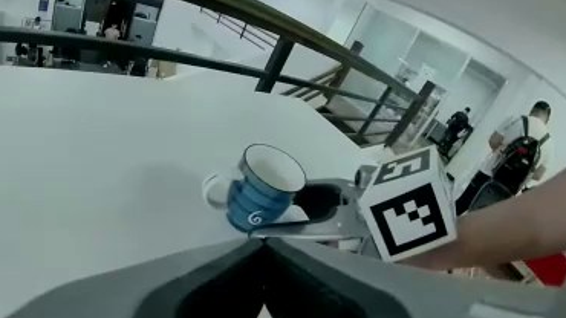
Input: To grasp the cup at (256, 191), what opening width is needed in inches? Roughly is fine. Number only.
Output: 3
Input: how long the cup at (256, 191) in real life
Answer in inches. Roughly is fine. Number only.
Output: 4
Input: How far back from the lens is the cup at (256, 191) in inches? Roughly is fine. Number only.
Output: 9
